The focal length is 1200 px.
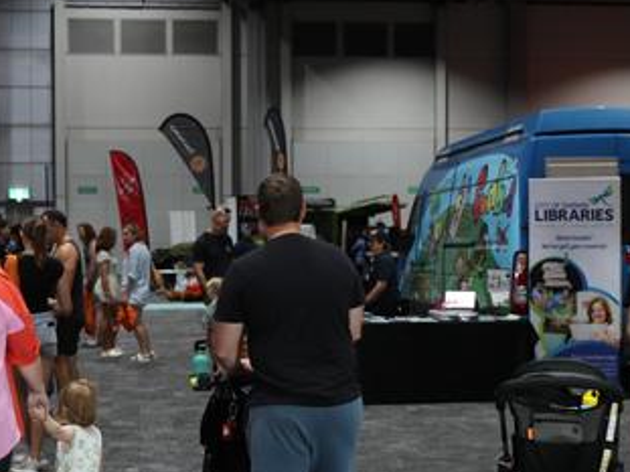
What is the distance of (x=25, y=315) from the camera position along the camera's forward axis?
12.4 ft

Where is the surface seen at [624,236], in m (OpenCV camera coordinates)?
(2.45, 0.00, 9.53)

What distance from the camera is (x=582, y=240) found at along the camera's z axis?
8755 mm

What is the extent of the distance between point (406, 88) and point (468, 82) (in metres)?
1.32

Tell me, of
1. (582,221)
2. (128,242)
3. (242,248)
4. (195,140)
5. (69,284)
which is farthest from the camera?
(195,140)

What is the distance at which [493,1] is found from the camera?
24443 mm

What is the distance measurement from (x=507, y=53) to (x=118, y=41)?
26.6ft

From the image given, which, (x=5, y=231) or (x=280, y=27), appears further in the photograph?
(x=280, y=27)

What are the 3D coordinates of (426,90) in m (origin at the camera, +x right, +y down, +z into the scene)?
(2.31, -3.04, 24.99)

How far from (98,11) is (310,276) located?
2216 centimetres

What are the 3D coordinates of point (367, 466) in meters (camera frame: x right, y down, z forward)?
(0.29, 1.30, 6.72)

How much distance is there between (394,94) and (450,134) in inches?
57.0

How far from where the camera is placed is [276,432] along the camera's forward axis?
3.49m

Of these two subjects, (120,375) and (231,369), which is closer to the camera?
(231,369)

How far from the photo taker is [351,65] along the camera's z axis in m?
24.8

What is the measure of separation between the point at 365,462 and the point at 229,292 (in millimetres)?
3557

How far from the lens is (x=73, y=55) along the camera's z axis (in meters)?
24.6

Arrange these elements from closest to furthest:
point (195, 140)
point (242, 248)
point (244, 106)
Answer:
point (242, 248) → point (195, 140) → point (244, 106)

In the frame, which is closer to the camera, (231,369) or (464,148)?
(231,369)

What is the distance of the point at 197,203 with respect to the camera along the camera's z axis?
25.5 m

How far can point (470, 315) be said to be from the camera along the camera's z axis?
909 centimetres

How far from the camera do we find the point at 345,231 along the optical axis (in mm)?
22077

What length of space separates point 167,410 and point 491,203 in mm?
3164
